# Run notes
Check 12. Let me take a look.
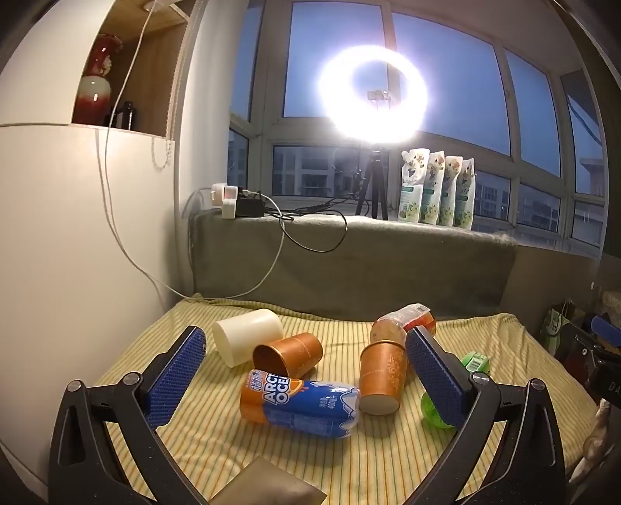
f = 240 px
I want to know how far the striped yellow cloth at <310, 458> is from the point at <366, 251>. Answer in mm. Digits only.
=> 396
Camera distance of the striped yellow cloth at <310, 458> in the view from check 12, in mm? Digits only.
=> 186
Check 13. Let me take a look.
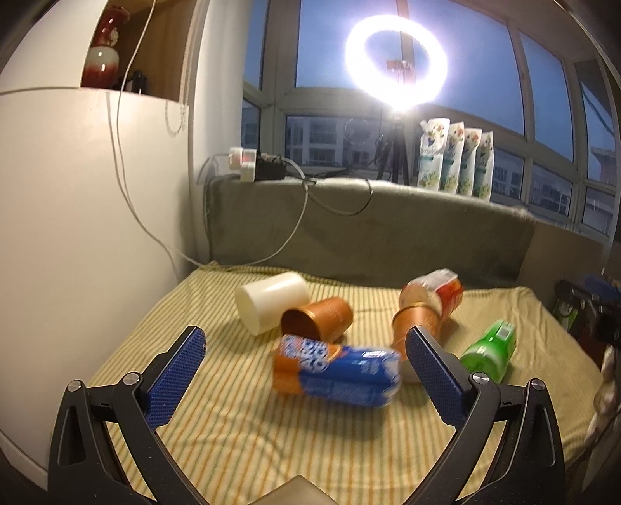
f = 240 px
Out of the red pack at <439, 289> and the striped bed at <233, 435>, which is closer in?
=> striped bed
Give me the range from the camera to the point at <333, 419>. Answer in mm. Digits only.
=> 201
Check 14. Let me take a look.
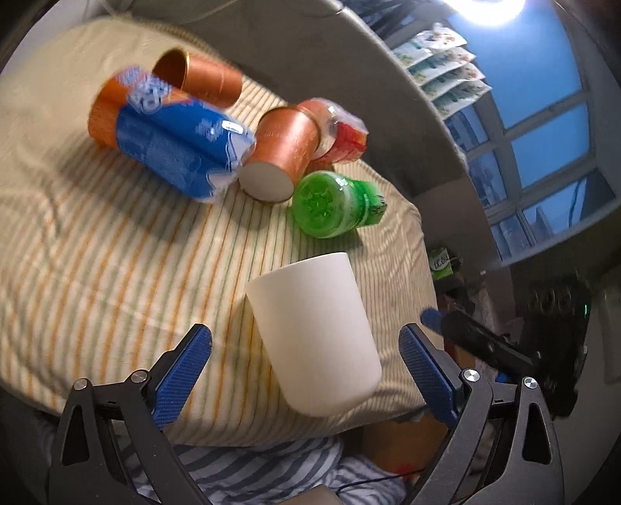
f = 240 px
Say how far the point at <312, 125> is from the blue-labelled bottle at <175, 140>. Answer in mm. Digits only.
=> 140
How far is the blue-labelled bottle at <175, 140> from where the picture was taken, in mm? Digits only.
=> 117
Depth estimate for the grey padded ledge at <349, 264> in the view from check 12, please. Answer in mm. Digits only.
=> 499
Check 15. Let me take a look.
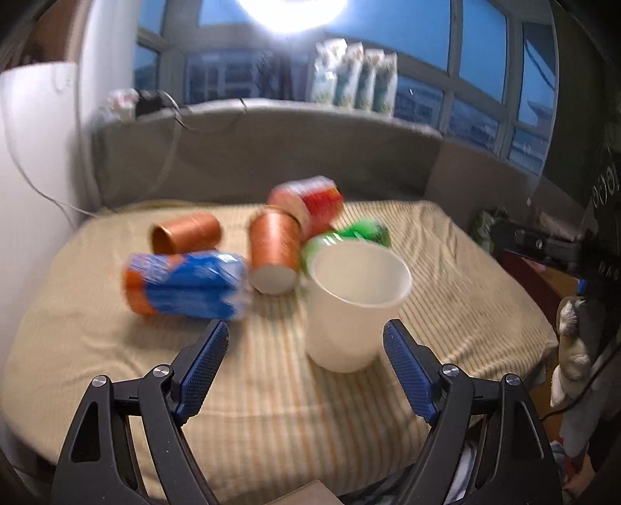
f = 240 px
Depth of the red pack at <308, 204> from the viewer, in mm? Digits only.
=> 304
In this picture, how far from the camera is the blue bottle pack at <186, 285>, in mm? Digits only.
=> 189
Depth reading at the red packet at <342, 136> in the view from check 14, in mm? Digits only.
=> 246
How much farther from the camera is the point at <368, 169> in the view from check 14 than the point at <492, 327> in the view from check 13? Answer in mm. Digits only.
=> 181
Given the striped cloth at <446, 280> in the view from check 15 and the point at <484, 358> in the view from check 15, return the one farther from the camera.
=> striped cloth at <446, 280> in the view from check 15
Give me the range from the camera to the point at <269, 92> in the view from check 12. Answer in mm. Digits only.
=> 1049
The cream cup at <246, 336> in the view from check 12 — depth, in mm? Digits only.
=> 318
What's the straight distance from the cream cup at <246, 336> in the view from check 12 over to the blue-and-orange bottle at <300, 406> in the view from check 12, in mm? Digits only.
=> 143
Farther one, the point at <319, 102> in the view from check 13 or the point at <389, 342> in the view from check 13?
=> point at <319, 102> in the view from check 13
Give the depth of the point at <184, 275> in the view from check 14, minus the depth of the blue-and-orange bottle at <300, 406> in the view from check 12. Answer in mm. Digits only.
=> -62
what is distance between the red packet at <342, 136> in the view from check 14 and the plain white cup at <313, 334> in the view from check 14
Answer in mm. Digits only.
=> 221
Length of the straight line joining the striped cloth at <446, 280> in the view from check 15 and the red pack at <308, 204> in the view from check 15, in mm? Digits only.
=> 227
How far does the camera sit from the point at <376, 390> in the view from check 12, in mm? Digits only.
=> 233
